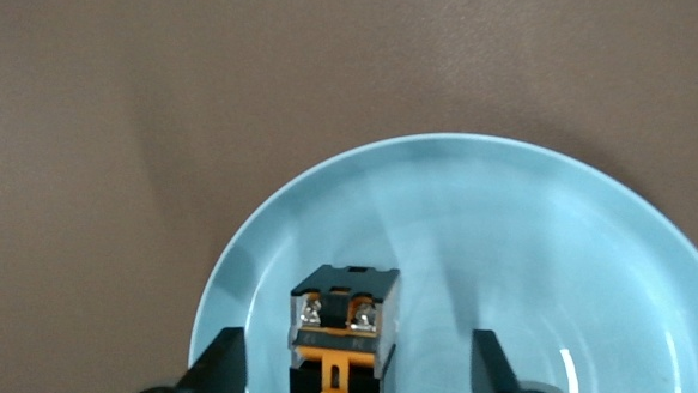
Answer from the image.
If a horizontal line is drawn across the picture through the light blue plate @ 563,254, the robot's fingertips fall below it.
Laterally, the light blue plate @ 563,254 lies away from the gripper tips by 2.7 inches right.
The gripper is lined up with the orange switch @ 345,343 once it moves 0.1 inches left and 0.7 inches up.
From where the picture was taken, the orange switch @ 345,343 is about 5.5 inches away.
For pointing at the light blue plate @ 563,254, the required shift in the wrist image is up.
